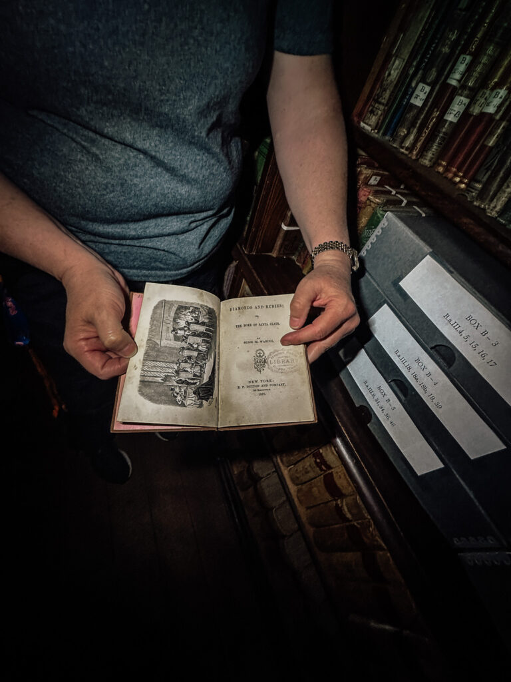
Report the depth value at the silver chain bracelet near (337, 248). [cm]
38.4 cm

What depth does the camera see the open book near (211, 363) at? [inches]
14.9 in

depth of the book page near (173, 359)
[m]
0.363 m

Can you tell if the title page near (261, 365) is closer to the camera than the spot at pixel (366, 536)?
yes

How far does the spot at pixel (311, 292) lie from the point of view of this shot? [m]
0.359 m

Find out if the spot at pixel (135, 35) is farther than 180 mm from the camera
yes

